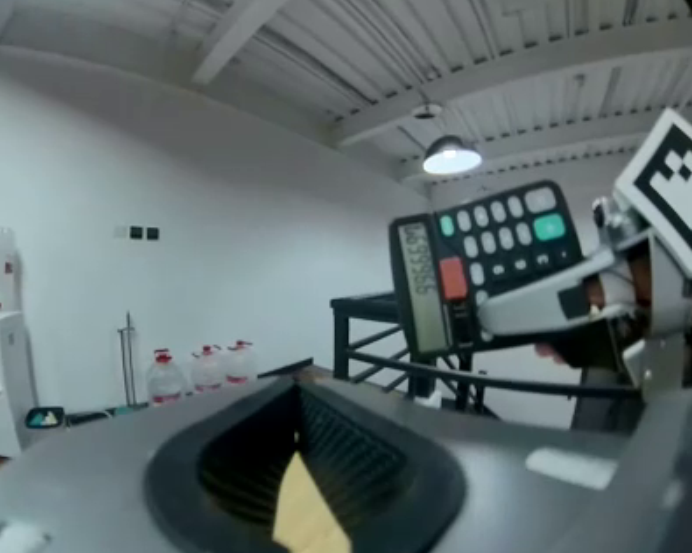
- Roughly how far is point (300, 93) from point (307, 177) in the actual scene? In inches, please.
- Roughly 34.7 inches in a straight line.
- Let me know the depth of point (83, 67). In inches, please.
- I'd say 34.1 inches.
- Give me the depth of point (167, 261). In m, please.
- Estimated at 1.563 metres.
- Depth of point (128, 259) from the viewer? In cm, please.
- Point (128, 259) sits about 134.8 centimetres away.
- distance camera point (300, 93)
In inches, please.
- Maybe 89.8 inches.
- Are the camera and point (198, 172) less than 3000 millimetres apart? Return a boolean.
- True
